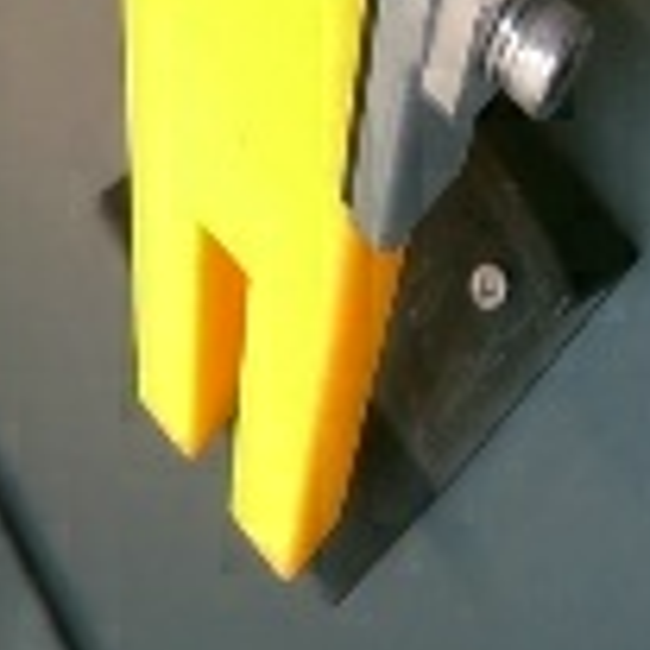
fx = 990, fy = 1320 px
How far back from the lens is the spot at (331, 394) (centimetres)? 19.1 cm
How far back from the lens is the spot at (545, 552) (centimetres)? 29.4 cm
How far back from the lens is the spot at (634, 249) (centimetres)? 27.1 cm
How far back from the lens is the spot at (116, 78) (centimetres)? 34.7 cm
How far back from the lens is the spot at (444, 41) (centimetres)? 10.6 cm
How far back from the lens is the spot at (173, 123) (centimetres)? 17.4 cm
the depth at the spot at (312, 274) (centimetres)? 16.8 cm
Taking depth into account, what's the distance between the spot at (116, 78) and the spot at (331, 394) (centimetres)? 19.0 cm
